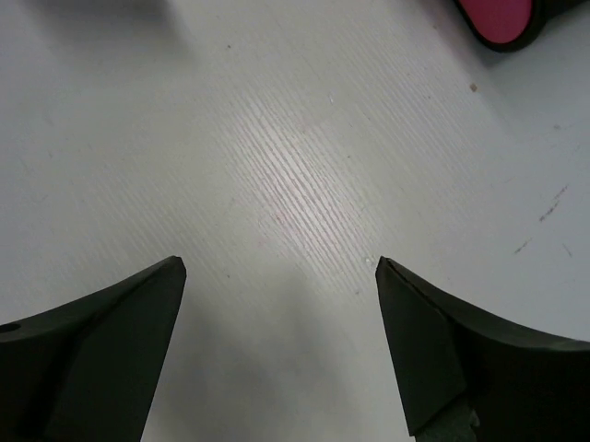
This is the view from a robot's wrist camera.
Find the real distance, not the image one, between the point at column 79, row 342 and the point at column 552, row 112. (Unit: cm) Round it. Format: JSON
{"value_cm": 34}
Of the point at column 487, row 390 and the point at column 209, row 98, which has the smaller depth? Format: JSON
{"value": "point at column 487, row 390"}
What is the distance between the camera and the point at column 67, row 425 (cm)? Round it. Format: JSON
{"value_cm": 8}
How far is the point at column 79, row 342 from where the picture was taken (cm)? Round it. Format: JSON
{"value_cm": 8}
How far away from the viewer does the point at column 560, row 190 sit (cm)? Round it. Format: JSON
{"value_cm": 27}
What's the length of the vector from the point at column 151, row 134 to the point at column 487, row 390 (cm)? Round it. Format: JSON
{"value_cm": 25}
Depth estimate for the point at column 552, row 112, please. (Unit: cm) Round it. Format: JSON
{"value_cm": 28}
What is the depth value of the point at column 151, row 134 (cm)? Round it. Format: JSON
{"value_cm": 25}
